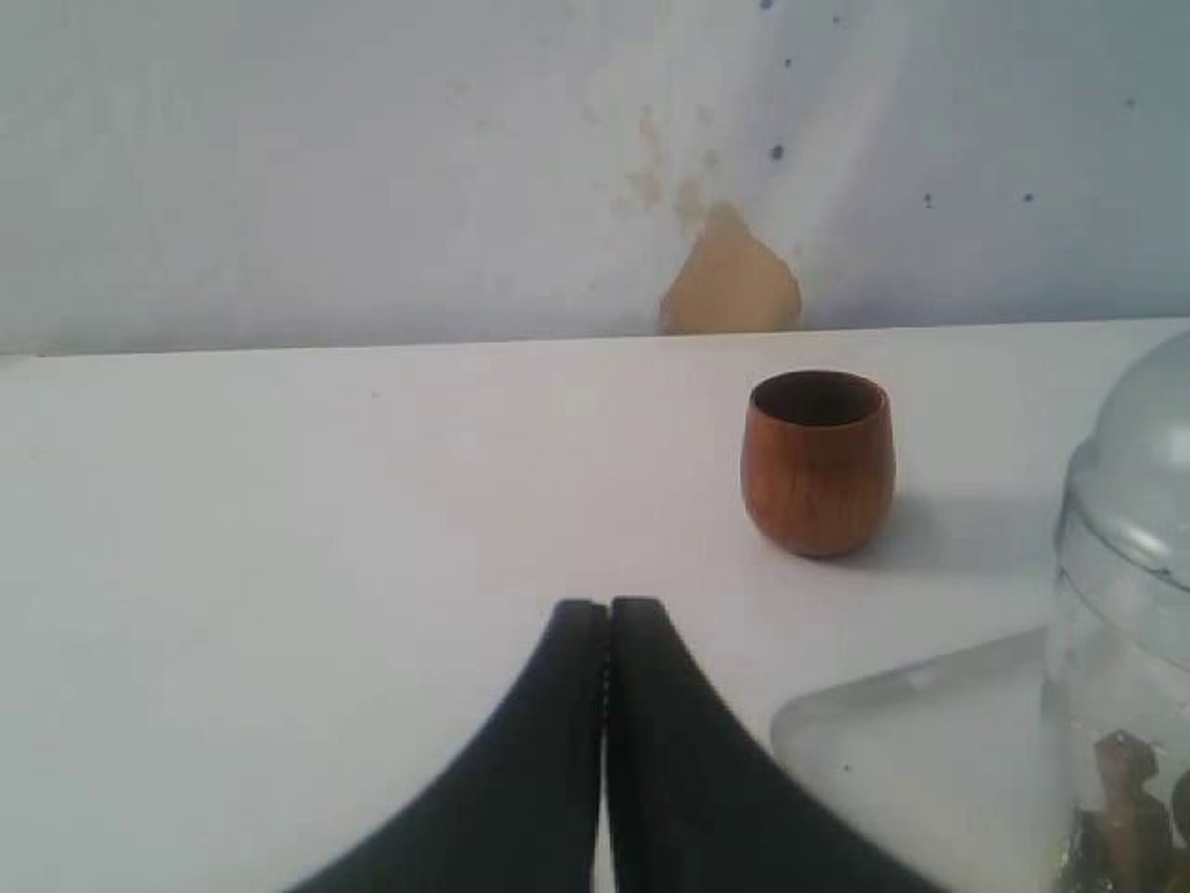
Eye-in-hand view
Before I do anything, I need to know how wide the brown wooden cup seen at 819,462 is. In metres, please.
0.071 m

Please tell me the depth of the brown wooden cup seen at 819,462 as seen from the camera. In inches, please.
16.2 in

